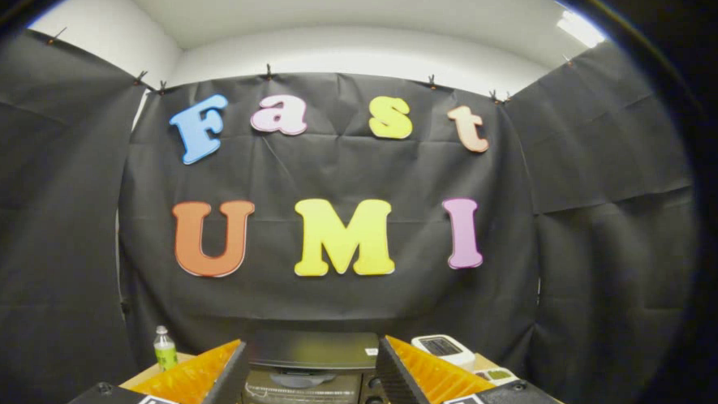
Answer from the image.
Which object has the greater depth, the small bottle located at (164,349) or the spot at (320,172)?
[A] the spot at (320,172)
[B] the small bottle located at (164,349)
A
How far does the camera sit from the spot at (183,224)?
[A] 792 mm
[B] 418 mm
A
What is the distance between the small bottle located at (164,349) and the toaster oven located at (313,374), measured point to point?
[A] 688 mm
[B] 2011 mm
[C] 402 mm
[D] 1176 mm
C
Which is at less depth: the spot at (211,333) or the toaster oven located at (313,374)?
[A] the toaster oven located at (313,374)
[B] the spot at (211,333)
A
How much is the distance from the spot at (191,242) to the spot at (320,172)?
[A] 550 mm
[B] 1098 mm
A
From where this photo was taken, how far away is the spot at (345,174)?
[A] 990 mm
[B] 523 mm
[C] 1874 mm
A
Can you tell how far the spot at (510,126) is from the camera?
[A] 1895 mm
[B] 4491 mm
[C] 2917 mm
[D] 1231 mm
D
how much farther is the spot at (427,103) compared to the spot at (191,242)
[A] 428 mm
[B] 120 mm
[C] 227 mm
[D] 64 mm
A
